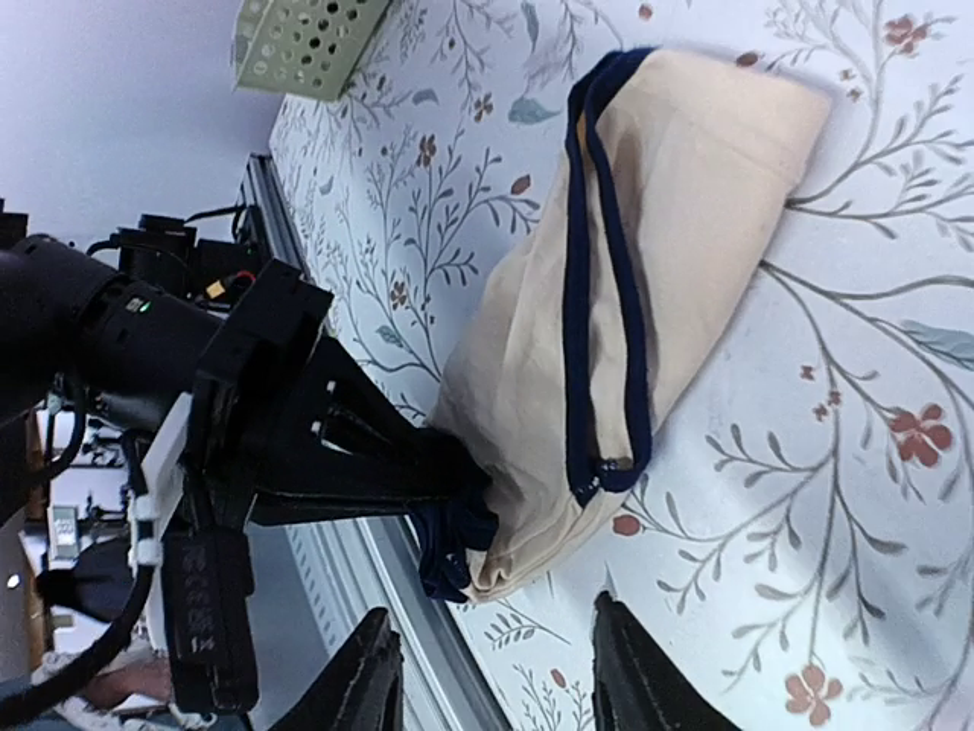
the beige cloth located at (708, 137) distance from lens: 125 mm
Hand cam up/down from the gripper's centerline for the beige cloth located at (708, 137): up
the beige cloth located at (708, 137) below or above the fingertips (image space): above
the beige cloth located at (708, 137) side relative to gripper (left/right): right
